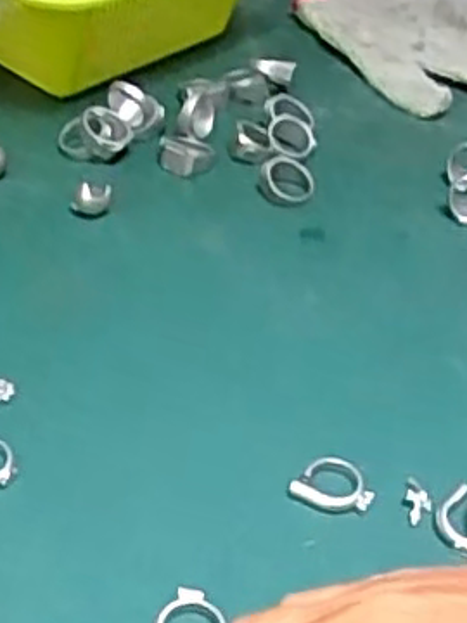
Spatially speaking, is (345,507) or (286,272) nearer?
(345,507)

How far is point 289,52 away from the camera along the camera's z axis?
642mm

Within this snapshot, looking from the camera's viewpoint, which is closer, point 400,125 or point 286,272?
point 286,272

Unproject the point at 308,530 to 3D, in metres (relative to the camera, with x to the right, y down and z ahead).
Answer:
(0.026, 0.077, 0.357)

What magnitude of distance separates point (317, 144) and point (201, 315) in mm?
149

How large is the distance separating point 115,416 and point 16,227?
0.420 ft

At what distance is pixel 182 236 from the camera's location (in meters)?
0.488

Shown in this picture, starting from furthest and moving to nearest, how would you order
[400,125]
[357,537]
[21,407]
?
1. [400,125]
2. [21,407]
3. [357,537]

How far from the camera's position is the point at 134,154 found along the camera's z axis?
21.12 inches

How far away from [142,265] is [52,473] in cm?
13.2

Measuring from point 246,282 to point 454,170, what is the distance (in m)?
0.136

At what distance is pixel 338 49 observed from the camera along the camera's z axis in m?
0.642

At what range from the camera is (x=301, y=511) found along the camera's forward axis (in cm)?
36.2

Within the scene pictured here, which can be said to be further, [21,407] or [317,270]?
[317,270]

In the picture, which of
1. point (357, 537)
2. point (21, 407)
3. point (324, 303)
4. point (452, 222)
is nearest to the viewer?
point (357, 537)

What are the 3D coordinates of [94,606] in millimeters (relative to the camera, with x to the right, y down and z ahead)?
(-45, 95, 328)

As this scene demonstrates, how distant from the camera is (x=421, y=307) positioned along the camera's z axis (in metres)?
0.456

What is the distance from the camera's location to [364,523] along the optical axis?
359 millimetres

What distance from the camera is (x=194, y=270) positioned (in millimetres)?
471

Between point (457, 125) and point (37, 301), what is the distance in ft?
0.888

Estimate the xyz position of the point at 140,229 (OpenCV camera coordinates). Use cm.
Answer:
(-4.4, -3.9, 48.9)

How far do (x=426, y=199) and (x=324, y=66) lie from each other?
14.1 centimetres

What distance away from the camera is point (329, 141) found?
55.9 cm
